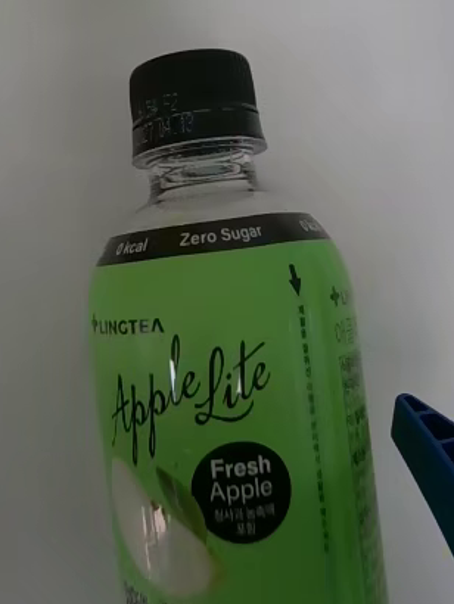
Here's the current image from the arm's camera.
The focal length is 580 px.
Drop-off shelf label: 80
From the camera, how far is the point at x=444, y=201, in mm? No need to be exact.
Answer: About 182mm.
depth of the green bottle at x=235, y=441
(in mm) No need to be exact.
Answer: About 114mm.
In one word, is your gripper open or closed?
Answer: Open
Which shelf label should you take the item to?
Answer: I should take it to the shelf labelled 80.
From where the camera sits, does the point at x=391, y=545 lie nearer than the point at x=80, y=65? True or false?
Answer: False.
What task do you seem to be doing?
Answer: I seem to be reaching for a bottled drink to grasp it.
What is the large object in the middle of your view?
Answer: A green drink bottle
